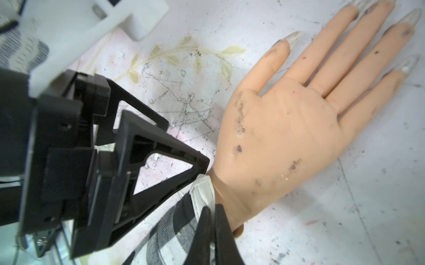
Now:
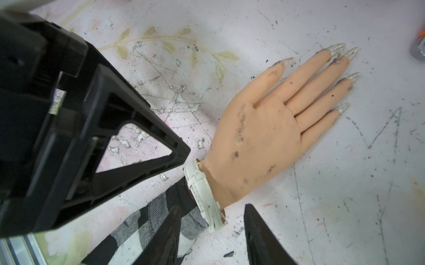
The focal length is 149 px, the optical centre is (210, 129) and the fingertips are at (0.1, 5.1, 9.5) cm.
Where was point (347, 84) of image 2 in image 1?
[400, 30]
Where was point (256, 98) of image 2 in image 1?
[258, 84]
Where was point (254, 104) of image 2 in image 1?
[258, 92]
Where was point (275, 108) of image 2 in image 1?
[287, 91]
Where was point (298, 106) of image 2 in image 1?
[325, 81]
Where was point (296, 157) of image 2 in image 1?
[337, 149]
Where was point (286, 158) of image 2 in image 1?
[318, 150]
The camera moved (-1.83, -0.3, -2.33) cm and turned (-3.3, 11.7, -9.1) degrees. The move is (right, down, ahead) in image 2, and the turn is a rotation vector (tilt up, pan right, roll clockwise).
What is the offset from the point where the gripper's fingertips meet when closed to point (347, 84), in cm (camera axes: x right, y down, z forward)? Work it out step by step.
In image 1: (400, 30)
Lens distortion: small, but non-square pixels can throw off triangulation
Depth by eye ≈ 15.4 cm
Right of the camera ≈ 14.3 cm
Down from the camera ≈ -4.4 cm
From the fingertips = (right, down, depth) - fingertips = (14.3, -4.4, 15.4) - (0.1, 5.1, 9.5) = (14.2, -9.5, 5.9) cm
Between the fingers? no
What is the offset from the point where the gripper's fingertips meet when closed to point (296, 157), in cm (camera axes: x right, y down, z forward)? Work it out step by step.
In image 1: (337, 149)
Lens distortion: small
With the camera's turn undone = (337, 149) rotated by (3.3, -11.7, 9.1) degrees = (288, 153)
Parallax in x = 288 - 296 = -8 px, too small to triangulate
Depth by eye ≈ 15.0 cm
Right of the camera ≈ 8.7 cm
Down from the camera ≈ 2.6 cm
From the fingertips = (right, down, depth) - fingertips = (8.7, 2.6, 15.0) - (0.1, 5.1, 9.5) = (8.6, -2.5, 5.5) cm
Between the fingers? no
